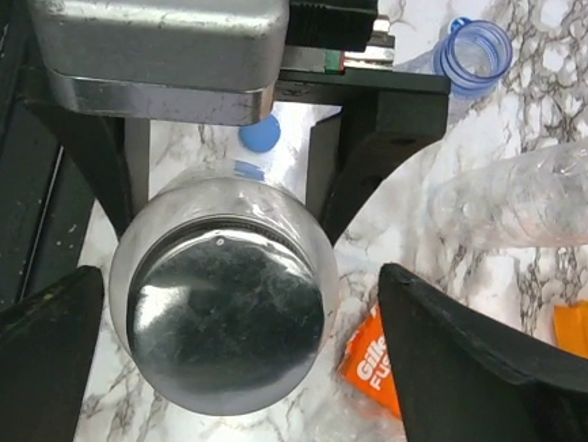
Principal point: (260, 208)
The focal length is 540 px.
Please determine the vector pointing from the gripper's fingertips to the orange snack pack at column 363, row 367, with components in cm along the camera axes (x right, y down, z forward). (8.6, 10.4, 26.3)
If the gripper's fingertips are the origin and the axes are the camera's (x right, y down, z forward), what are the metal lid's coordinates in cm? (-0.3, 0.5, -1.1)
